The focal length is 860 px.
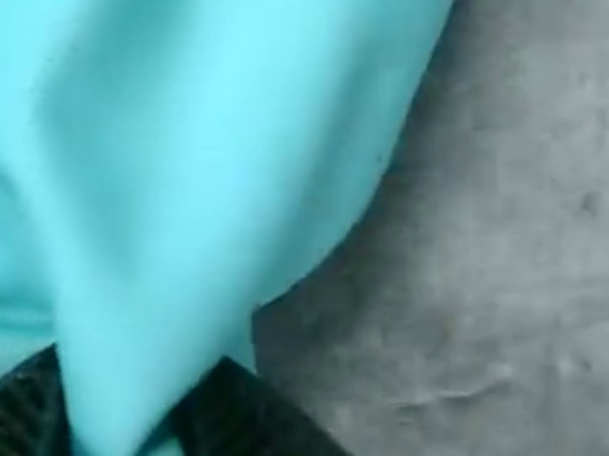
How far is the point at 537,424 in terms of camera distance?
16.8cm

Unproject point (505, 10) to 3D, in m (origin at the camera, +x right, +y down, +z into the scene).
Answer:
(0.036, -0.040, 0.165)

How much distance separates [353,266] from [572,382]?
0.147 feet

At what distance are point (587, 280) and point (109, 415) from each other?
9.5 centimetres

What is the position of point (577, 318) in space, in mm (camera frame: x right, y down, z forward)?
(50, 17, 167)

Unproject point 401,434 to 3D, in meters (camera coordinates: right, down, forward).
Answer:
(0.018, 0.039, 0.167)

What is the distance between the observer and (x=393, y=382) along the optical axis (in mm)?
167

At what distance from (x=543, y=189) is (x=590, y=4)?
0.034m

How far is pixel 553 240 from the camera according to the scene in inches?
6.57

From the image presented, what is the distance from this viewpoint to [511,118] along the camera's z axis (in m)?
0.166

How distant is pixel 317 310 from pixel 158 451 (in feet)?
0.181

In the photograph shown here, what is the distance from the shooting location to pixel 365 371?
167 mm

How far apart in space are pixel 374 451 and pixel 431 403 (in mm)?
14

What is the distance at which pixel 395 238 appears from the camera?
167 mm

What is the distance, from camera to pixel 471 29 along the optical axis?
0.165 meters

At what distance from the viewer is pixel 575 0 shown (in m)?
0.165

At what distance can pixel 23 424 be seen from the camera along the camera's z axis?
0.348ft
